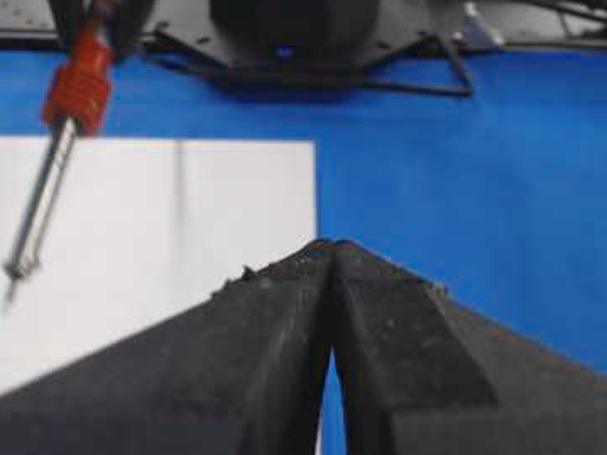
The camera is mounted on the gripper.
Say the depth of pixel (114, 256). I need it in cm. Pixel (114, 256) sits 54.6 centimeters from the camera.
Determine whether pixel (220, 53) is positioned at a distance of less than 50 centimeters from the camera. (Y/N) N.
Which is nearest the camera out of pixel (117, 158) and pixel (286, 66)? Measured from the camera, the closer of pixel (117, 158) and pixel (286, 66) is pixel (117, 158).
